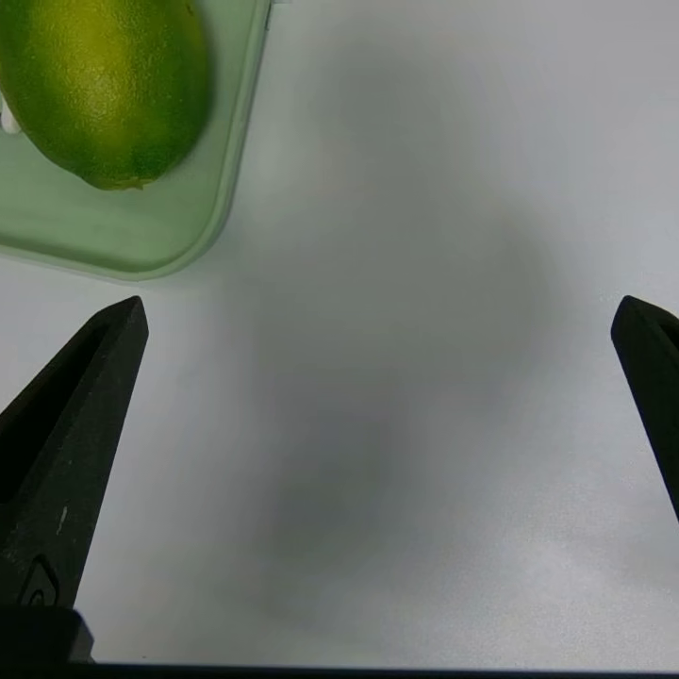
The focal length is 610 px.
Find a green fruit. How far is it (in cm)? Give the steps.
Position in the image: (99, 59)
Endpoints: (4, 94), (209, 94)
Apparent size = 209 - 4 = 205 px
Actual size ~ 6.2 cm
Distance = focal length * actual size / apparent size = 610 * 6.2 / 205 = 18.4 cm
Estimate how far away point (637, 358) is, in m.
0.108
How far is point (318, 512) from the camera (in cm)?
22.1
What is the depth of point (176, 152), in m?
0.201
